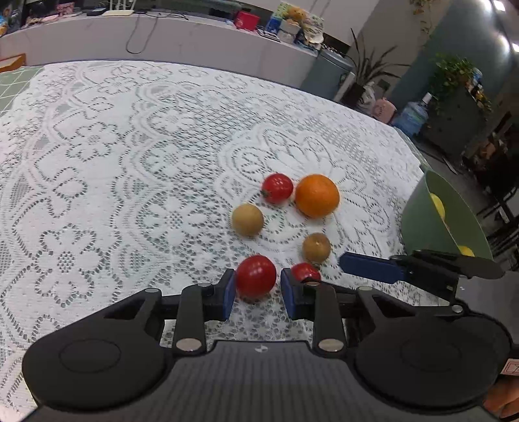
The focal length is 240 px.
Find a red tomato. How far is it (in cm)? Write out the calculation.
Pixel: (256, 274)
Edges: (255, 255), (257, 297)
Size in pixels = sqrt((257 - 255)^2 + (297 - 255)^2) = 42 px
Real size ≈ 3.0 cm
Depth = focal length * real size / size in pixels = 240 * 3.0 / 42 = 17.1 cm
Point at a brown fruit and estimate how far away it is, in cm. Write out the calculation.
Pixel: (316, 245)
Edges: (316, 232), (316, 262)
Size in pixels = 262 - 232 = 30 px
Real size ≈ 2.7 cm
Depth = focal length * real size / size in pixels = 240 * 2.7 / 30 = 21.6 cm
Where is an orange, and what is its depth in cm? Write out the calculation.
Pixel: (318, 197)
Edges: (301, 180), (332, 212)
Size in pixels = sqrt((332 - 301)^2 + (212 - 180)^2) = 45 px
Real size ≈ 4.5 cm
Depth = focal length * real size / size in pixels = 240 * 4.5 / 45 = 24.0 cm
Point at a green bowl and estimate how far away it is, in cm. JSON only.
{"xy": [424, 230], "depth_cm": 24.0}
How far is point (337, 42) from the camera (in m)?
1.59
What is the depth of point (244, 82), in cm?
41.0
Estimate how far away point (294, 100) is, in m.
0.44
